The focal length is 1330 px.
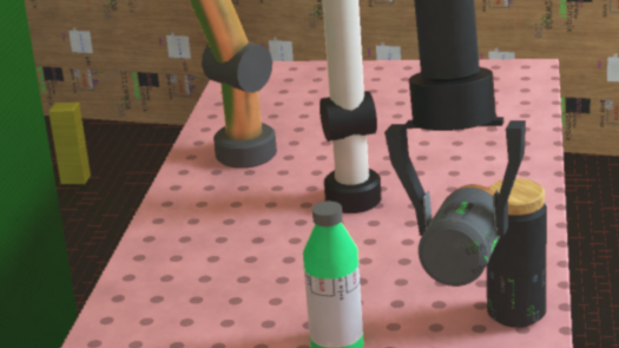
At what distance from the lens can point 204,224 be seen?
5.477 feet

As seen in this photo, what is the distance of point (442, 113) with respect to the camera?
3.804ft

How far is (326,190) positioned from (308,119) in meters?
0.278

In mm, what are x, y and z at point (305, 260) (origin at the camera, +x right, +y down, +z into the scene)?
(-3, 87, 1350)

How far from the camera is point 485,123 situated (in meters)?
1.169

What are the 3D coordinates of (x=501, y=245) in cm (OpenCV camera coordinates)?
(19.8, 7.4, 137.0)

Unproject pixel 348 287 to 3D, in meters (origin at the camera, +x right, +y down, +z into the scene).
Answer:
(0.040, 0.115, 1.353)

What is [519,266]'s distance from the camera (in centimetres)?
137.4

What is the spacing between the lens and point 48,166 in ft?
7.534

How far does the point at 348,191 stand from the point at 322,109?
4.23 inches

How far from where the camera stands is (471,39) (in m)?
1.159

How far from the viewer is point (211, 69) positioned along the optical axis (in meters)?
1.768

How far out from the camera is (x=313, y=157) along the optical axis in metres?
1.820

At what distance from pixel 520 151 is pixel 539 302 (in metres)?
0.281

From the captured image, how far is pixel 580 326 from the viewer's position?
291.2cm
